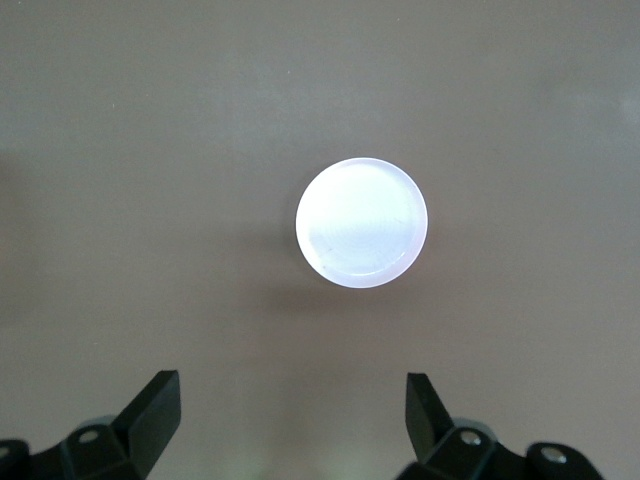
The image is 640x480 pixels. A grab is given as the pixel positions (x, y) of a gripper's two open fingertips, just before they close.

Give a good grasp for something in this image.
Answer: [[361, 264], [363, 295]]

